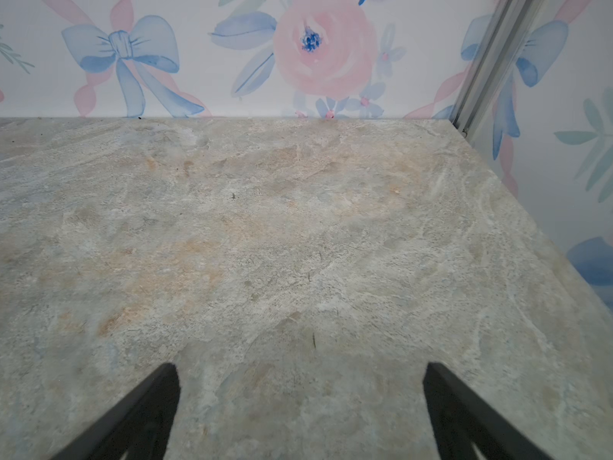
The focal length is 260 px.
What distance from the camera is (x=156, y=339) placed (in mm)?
181

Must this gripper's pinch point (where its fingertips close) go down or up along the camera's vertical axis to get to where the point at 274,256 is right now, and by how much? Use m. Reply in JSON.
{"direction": "up", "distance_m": 0.028}

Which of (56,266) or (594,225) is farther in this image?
(594,225)

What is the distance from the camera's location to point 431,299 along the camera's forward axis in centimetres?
21.3

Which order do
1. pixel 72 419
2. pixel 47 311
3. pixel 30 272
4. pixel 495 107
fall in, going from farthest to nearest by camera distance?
pixel 495 107
pixel 30 272
pixel 47 311
pixel 72 419

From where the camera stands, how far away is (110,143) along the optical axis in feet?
1.098

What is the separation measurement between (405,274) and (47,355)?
270 mm

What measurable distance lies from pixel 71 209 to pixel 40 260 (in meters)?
0.059

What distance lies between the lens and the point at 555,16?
28.1 cm

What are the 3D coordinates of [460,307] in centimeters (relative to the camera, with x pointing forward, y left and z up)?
(21.1, -12.6, -5.9)

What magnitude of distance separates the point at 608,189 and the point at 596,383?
0.161m

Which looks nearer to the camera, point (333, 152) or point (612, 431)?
point (612, 431)

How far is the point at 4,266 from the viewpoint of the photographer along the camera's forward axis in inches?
8.40

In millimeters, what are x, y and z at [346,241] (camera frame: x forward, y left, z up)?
(249, -38, -10)

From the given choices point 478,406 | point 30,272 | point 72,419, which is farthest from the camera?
point 30,272

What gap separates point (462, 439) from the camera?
77 millimetres

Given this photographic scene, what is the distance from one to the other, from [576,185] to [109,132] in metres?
0.555

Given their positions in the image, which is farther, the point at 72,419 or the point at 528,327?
the point at 528,327

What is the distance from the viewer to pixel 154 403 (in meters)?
0.080

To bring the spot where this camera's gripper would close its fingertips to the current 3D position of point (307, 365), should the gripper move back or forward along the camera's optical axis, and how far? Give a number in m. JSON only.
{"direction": "forward", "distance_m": 0.080}

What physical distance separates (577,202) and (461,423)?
11.93 inches

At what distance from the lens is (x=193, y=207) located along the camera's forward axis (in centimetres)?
26.6

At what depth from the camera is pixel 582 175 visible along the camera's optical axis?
25.3 centimetres

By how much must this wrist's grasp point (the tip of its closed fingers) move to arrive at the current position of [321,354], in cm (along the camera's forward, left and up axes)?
(8.6, -1.0, -3.1)

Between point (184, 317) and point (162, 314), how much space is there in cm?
1.7

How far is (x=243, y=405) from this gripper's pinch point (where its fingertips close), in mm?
91

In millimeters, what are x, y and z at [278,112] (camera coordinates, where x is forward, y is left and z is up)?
(414, 45, 175)
